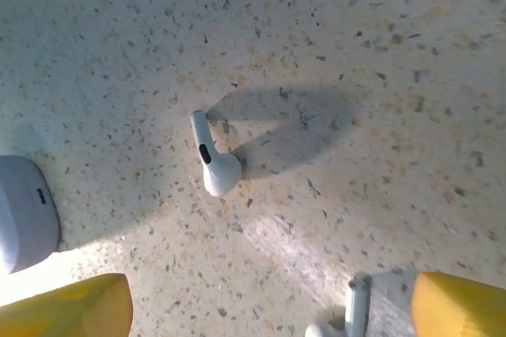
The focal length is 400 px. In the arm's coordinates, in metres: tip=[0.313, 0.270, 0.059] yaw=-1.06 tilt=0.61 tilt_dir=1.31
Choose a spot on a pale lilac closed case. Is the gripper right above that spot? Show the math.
Pale lilac closed case: at (8, 211)
Going straight down, the gripper lands at: (332, 241)
Gap right in the picture ≈ -0.147 m
Gap up in the picture ≈ 0.002 m
Picture right, in the arm's axes = (cos(yaw), sin(yaw)) = (cos(-1.06), sin(-1.06)) = (0.489, -0.872)
Picture up, in the arm's axes = (-sin(yaw), cos(yaw)) = (0.872, 0.489)
Move = gap right × picture right + gap up × picture up = -0.147 × (0.489, -0.872) + 0.002 × (0.872, 0.489) = (-0.070, 0.129) m
New position = tip + move = (0.313, 0.270) + (-0.070, 0.129) = (0.243, 0.399) m
Distance to move = √((-0.070)² + 0.129²) = 0.147 m
Lined up (within 0.02 m)? 0.147 ≥ 0.02, so no
